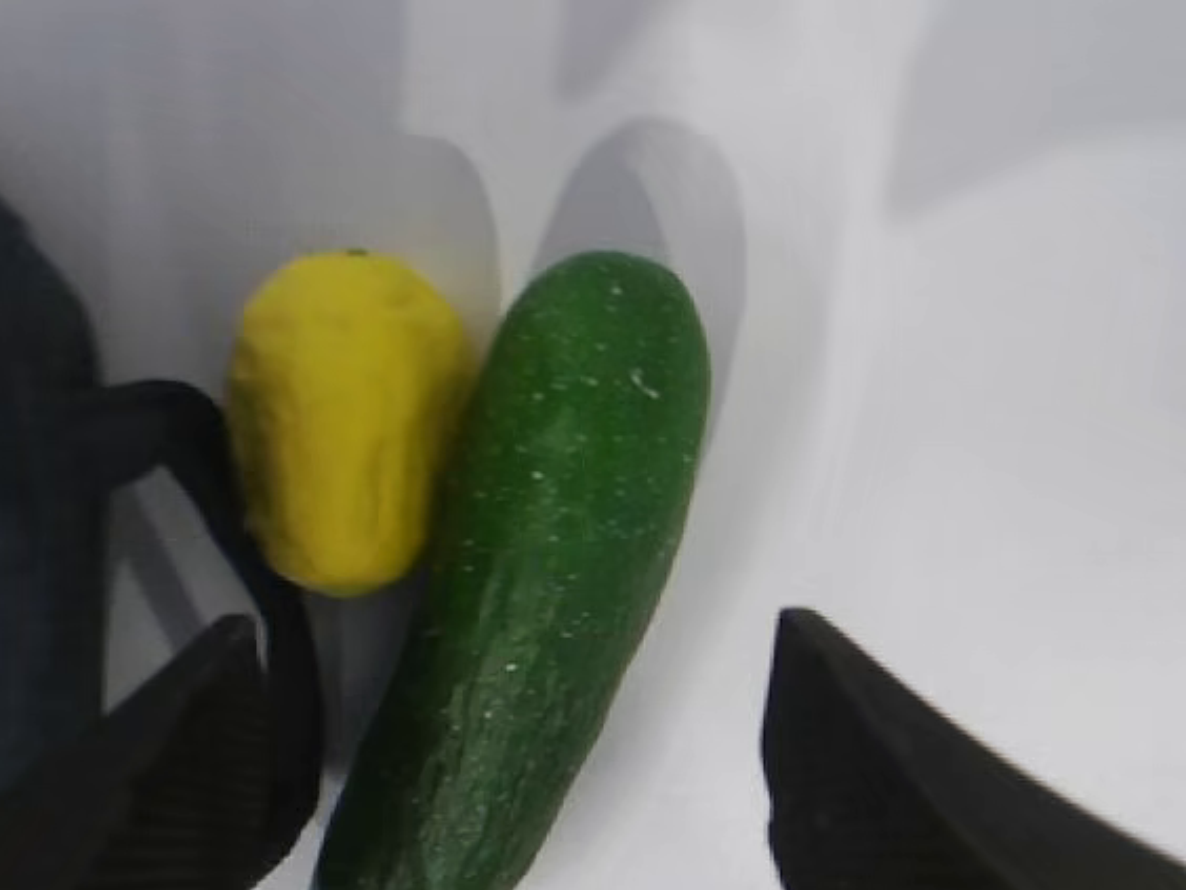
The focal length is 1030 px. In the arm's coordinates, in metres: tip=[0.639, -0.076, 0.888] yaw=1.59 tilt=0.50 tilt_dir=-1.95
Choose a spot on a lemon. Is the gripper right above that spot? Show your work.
Lemon: pixel (352, 373)
Spot straight below the gripper: (687, 519)
Offset right in the picture ≈ -0.062 m
Offset up in the picture ≈ 0.024 m
Picture right, in the arm's axes = (cos(yaw), sin(yaw)) = (cos(1.59), sin(1.59)) = (-0.019, 1.000)
Picture up, in the arm's axes = (-sin(yaw), cos(yaw)) = (-1.000, -0.019)
Move = offset right × picture right + offset up × picture up = -0.062 × (-0.019, 1.000) + 0.024 × (-1.000, -0.019) = (-0.023, -0.062) m
Target = tip + move = (0.639, -0.076) + (-0.023, -0.062) = (0.616, -0.138) m
Distance to move = √((-0.023)² + (-0.062)²) = 0.066 m
Lined up (within 0.02 m)? 0.066 ≥ 0.02, so no
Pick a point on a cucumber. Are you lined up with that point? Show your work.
Cucumber: pixel (570, 474)
Spot straight below the gripper: (687, 519)
Offset right in the picture ≈ -0.017 m
Offset up in the picture ≈ 0.009 m
Picture right, in the arm's axes = (cos(yaw), sin(yaw)) = (cos(1.59), sin(1.59)) = (-0.019, 1.000)
Picture up, in the arm's axes = (-sin(yaw), cos(yaw)) = (-1.000, -0.019)
Move = offset right × picture right + offset up × picture up = -0.017 × (-0.019, 1.000) + 0.009 × (-1.000, -0.019) = (-0.009, -0.017) m
Target = tip + move = (0.639, -0.076) + (-0.009, -0.017) = (0.630, -0.093) m
Distance to move = √((-0.009)² + (-0.017)²) = 0.019 m
Lined up (within 0.02 m)? 0.019 < 0.02, so yes
